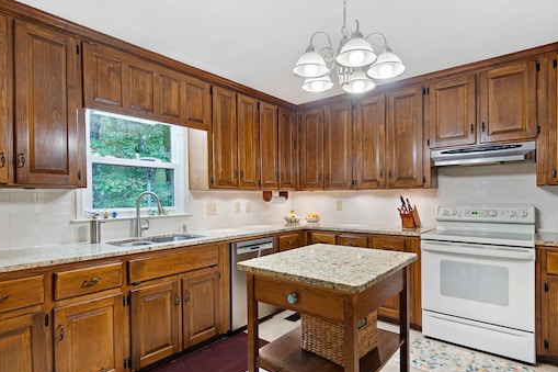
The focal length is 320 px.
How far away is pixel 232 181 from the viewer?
3.35m

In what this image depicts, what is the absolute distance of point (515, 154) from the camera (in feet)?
9.26

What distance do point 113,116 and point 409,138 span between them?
112 inches

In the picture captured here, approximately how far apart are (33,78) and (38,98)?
120 millimetres

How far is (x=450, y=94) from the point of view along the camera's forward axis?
3.19m

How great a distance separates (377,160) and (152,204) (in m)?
2.39

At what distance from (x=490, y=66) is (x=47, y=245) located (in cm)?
386

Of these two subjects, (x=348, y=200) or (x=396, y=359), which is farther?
(x=348, y=200)

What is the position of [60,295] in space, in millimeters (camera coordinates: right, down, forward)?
(-1267, 637, 1798)

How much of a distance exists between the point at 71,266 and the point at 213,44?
1818 millimetres

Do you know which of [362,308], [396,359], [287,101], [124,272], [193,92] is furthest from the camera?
[287,101]

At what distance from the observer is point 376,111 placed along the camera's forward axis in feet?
11.9

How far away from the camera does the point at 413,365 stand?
2.44 meters

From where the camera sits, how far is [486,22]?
230 centimetres

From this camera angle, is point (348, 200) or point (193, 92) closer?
point (193, 92)

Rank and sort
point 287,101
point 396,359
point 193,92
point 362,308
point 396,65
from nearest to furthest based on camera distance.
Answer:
point 362,308
point 396,65
point 396,359
point 193,92
point 287,101

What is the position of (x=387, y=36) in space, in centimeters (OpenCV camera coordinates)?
(78, -107, 243)

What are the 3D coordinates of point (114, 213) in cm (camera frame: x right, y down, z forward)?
(-138, 23, 265)

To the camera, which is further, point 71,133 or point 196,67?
point 196,67

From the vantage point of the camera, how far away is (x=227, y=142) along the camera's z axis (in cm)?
332

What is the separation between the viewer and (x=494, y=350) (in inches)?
102

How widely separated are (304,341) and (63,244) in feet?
6.11

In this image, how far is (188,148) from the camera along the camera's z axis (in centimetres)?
327
